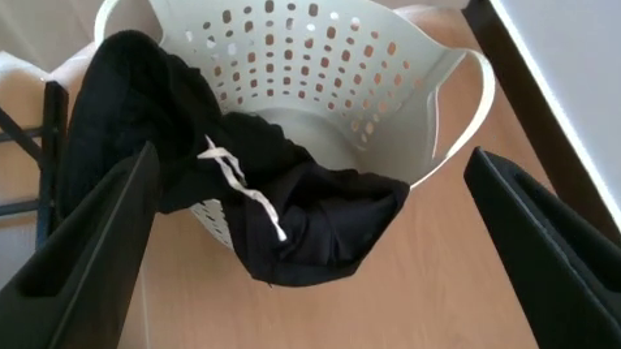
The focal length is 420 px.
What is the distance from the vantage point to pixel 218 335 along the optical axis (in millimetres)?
717

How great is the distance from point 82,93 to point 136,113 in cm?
6.0

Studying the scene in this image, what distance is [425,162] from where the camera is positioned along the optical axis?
55.3 centimetres

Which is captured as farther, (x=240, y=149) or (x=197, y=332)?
(x=197, y=332)

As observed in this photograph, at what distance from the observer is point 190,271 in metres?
0.76

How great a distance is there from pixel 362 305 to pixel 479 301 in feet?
0.71

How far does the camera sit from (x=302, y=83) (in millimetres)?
819

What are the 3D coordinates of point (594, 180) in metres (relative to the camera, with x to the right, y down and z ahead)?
(0.534, 0.012, 0.830)

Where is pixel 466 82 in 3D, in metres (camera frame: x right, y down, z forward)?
(0.359, -0.211, 1.005)

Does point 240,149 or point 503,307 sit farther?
point 503,307

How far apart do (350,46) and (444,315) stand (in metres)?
0.50

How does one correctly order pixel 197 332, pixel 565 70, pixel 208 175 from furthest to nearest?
1. pixel 565 70
2. pixel 197 332
3. pixel 208 175

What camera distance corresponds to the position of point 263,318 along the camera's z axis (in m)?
0.74

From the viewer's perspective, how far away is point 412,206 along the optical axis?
2.815ft

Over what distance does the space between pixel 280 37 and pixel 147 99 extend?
0.32 meters

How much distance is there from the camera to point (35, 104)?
0.88 meters

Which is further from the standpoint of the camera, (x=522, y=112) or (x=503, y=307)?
(x=522, y=112)

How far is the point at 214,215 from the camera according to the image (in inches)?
20.88

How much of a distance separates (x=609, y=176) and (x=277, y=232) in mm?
679

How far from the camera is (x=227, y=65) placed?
730mm

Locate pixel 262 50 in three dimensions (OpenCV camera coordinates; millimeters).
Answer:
(-84, -216, 741)

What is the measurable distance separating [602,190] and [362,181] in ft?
1.85

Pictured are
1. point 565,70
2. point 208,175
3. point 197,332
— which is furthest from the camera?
point 565,70
